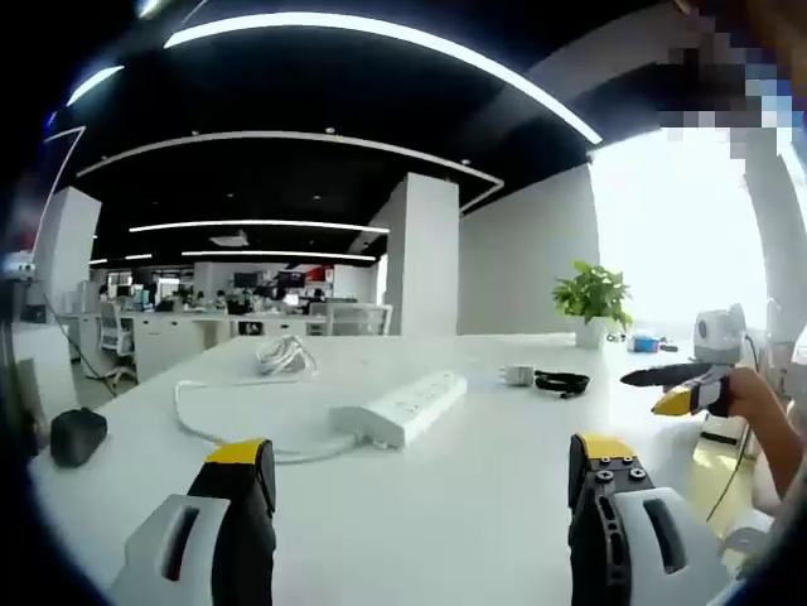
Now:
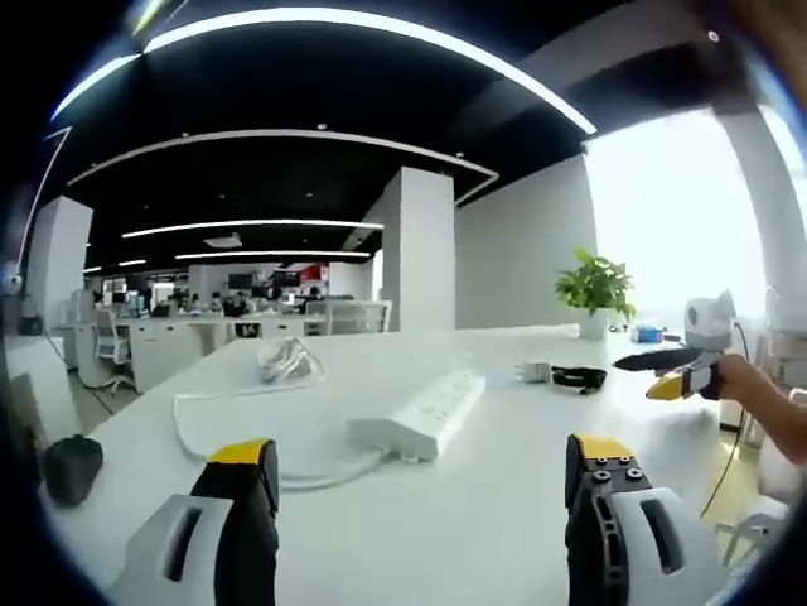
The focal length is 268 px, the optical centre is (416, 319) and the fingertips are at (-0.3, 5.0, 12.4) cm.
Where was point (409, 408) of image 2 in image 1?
[385, 400]
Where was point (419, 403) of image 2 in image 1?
[395, 397]
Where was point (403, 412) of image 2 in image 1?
[379, 403]
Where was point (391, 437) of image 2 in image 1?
[367, 425]
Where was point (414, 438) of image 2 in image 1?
[385, 426]
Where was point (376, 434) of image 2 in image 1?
[354, 422]
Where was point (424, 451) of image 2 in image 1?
[393, 438]
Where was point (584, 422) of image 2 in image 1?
[565, 424]
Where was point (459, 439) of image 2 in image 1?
[434, 433]
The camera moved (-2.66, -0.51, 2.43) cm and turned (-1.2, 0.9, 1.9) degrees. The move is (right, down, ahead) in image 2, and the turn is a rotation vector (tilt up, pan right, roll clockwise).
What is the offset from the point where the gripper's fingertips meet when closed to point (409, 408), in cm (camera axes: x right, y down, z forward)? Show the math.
In image 1: (385, 400)
Lens distortion: small
Corrected for the turn = (385, 400) rotated by (1.2, -0.9, -1.9) degrees = (384, 395)
Disparity in x = 384 - 409 = -25 px
Pixels from centre = 384 - 416 = -32 px
Depth = (focal length * move right - pixels from centre * move ahead) / disparity = (268 * (-2.66) - (-32) * 2.43) / (-25) = (-712.88 - (-77.76)) / (-25) = -635.12 / (-25) = 25.4 cm
Right of the camera ~ -0.7 cm
Down from the camera ~ 8.8 cm
Offset = (right, down, depth) - fingertips = (-0.7, 8.8, 25.4) - (-0.3, 5.0, 12.4) = (-0.4, 3.8, 13.0) cm
Between the fingers? no
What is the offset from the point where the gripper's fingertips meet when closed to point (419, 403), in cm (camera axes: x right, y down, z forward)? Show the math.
In image 1: (395, 397)
Lens distortion: small
Corrected for the turn = (395, 397) rotated by (1.2, -0.9, -1.9) degrees = (393, 392)
Disparity in x = 393 - 419 = -26 px
Pixels from centre = 393 - 416 = -23 px
Depth = (focal length * move right - pixels from centre * move ahead) / disparity = (268 * (-2.66) - (-23) * 2.43) / (-26) = (-712.88 - (-55.89)) / (-26) = -656.99 / (-26) = 25.3 cm
Right of the camera ~ 0.3 cm
Down from the camera ~ 8.2 cm
Offset = (right, down, depth) - fingertips = (0.3, 8.2, 25.3) - (-0.3, 5.0, 12.4) = (0.6, 3.2, 12.9) cm
Between the fingers? no
